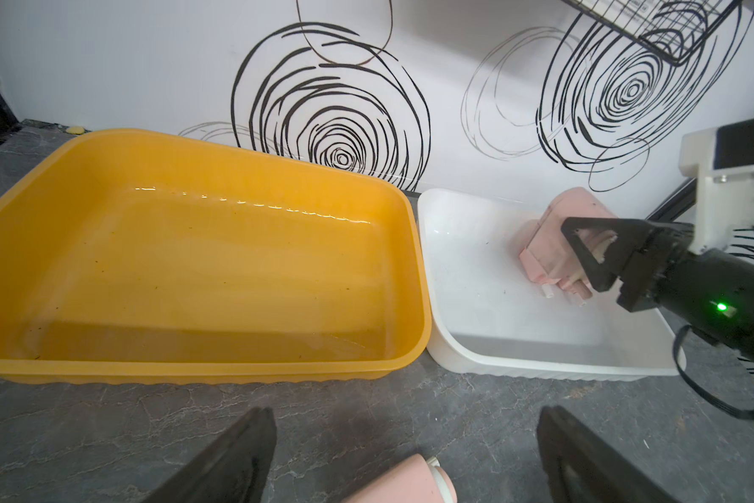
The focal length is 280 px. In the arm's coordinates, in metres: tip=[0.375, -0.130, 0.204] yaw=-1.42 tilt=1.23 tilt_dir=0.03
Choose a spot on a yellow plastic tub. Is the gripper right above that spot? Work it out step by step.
Yellow plastic tub: pixel (193, 260)
Spot straight below the gripper: (328, 487)
Gap right in the image: about -0.178 m
Gap up in the image: about 0.182 m
Image right, in the arm's axes = (cos(yaw), sin(yaw)) = (cos(-1.42), sin(-1.42)) = (0.150, -0.989)
Image up, in the arm's axes = (-sin(yaw), cos(yaw)) = (0.989, 0.150)
Move = gap right * image right + gap up * image up = -0.178 * (0.150, -0.989) + 0.182 * (0.989, 0.150) = (0.153, 0.203) m
Goal = tip + move = (0.375, -0.130) + (0.153, 0.203) = (0.528, 0.073) m
Length of the move = sqrt(0.153^2 + 0.203^2) = 0.254 m
Lined up (within 0.02 m)? 0.254 >= 0.02, so no
